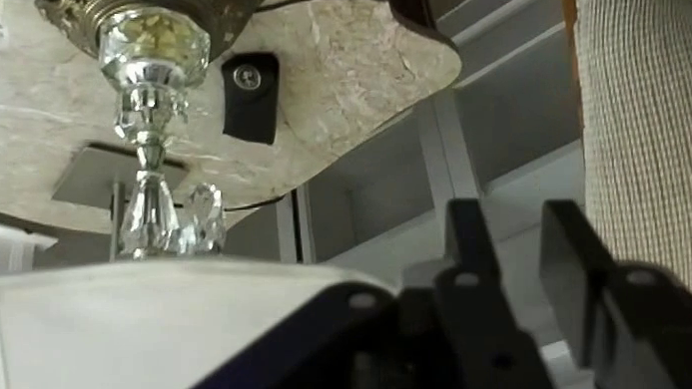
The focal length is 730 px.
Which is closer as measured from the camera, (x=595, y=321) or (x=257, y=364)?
(x=257, y=364)

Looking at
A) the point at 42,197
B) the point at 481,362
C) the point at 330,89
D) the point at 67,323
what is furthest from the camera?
the point at 42,197

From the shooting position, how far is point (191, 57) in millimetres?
746

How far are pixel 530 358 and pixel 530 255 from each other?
1.502 metres

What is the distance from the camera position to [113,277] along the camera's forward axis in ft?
1.278

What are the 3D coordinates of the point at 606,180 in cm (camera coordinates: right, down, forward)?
(22.1, -1.2, 61.1)

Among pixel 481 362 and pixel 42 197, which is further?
pixel 42 197

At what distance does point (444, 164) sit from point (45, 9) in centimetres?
101.8

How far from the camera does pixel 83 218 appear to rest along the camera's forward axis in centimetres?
116.5

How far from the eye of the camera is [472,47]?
1.666 meters

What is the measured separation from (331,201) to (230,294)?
1413 millimetres

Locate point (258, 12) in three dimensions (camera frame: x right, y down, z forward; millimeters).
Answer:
(-99, -207, 825)

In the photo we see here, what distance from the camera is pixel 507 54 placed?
62.63 inches

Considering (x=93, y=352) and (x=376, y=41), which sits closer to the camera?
(x=93, y=352)

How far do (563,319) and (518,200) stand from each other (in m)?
1.456

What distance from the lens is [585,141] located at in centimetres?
63.7

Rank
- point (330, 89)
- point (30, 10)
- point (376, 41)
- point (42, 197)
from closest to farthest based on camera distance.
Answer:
point (30, 10) < point (376, 41) < point (330, 89) < point (42, 197)

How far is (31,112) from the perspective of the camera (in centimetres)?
94.0

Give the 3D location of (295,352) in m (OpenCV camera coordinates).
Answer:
(-0.007, 0.023, 0.108)

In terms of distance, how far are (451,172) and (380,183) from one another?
21.8cm

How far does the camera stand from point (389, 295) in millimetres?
125

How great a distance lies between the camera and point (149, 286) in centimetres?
39.5

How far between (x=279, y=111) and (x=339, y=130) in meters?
0.104
